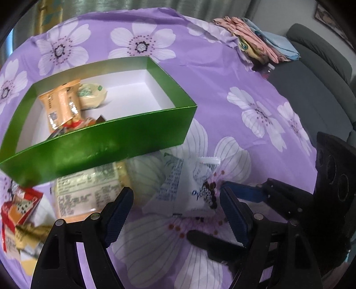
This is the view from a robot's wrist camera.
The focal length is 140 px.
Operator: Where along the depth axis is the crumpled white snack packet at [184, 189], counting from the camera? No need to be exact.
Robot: 12 centimetres
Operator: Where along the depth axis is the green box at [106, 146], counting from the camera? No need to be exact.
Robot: 13 centimetres
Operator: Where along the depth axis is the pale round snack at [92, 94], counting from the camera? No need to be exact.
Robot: 19 centimetres
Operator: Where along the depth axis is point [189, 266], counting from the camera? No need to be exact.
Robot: 11 centimetres
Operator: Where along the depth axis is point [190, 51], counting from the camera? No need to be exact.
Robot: 39 centimetres
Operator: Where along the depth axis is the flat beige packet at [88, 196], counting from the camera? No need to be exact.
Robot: 12 centimetres
